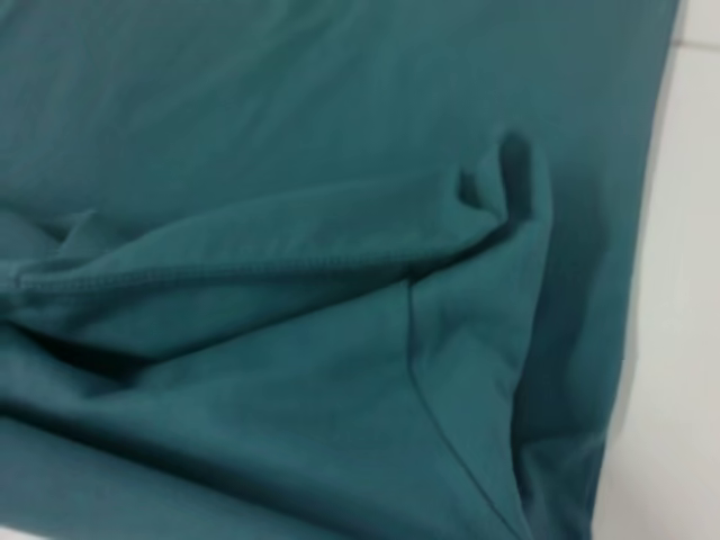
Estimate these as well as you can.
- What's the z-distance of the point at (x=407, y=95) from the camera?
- Somewhere near 31.9 cm.
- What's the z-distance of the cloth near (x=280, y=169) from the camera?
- Somewhere near 31.2 cm.
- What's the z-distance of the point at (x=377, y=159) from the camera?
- Somewhere near 30.7 cm.
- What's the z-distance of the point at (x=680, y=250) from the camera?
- Somewhere near 26.6 cm.
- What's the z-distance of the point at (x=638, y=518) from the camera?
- Somewhere near 22.7 cm.
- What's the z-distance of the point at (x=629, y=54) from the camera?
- Somewhere near 30.8 cm.
